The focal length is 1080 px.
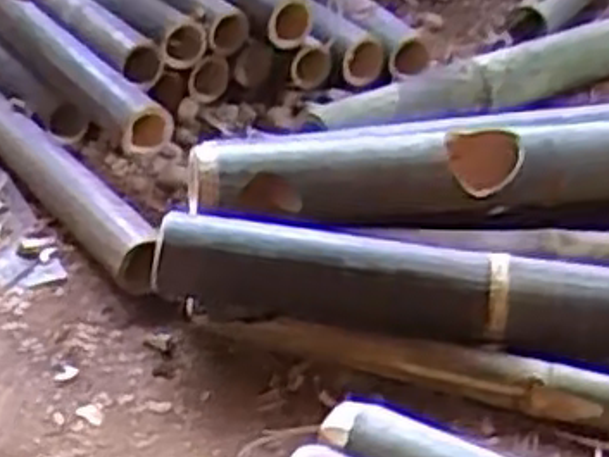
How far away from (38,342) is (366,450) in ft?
1.04

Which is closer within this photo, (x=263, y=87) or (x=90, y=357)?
(x=90, y=357)

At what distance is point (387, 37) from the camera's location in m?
1.42

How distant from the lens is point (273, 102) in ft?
4.43

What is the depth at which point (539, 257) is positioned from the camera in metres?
0.91

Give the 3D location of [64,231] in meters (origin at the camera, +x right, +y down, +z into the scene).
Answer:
(-0.239, 0.003, 1.063)

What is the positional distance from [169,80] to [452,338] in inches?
20.64

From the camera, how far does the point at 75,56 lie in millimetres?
1151

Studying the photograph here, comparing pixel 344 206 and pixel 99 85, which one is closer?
pixel 344 206

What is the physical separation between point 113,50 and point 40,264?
331 mm

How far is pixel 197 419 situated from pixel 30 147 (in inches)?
16.59

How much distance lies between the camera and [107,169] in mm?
1204

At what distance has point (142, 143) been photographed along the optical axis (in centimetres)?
114.7

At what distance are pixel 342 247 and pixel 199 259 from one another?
0.12m

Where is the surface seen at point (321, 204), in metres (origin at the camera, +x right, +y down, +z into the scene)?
(0.015, -0.021, 0.934)

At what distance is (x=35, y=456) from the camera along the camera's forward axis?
81.2cm

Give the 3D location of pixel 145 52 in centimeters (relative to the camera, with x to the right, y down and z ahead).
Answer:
(-17.9, -19.9, 120.9)

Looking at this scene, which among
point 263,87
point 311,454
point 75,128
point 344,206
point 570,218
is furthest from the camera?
point 263,87

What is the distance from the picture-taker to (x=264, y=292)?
35.09 inches

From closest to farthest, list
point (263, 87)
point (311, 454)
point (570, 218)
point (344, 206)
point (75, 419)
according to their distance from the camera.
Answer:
point (311, 454) → point (75, 419) → point (344, 206) → point (570, 218) → point (263, 87)

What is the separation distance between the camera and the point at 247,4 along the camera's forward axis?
51.56 inches

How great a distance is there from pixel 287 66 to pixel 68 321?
0.52 meters

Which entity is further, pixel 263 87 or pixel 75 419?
pixel 263 87
